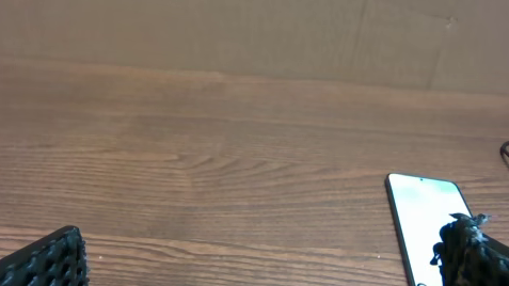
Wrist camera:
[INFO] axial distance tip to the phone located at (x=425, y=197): 0.22 m
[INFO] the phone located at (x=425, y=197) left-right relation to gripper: Right
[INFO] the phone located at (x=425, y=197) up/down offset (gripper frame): 0.16 m down
